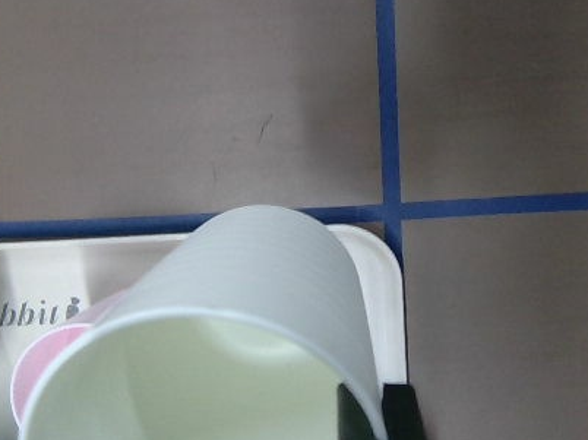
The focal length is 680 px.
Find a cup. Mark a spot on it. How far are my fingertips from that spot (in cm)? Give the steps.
Where the fingertips would meet: pixel (385, 424), depth ≈ 16.0 cm
Cup: pixel (204, 382), depth ≈ 20.5 cm
Forward = object depth - fingertip depth = 20.5 - 16.0 = 4.5 cm
Right of the fingertips ≈ -5.1 cm
Down from the fingertips ≈ 0.3 cm
Total distance = √(forward² + right² + down²) = √(4.5² + (-5.1)² + 0.3²) = 6.8 cm
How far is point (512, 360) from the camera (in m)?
0.395
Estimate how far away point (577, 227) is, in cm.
38.0
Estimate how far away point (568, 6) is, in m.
0.359
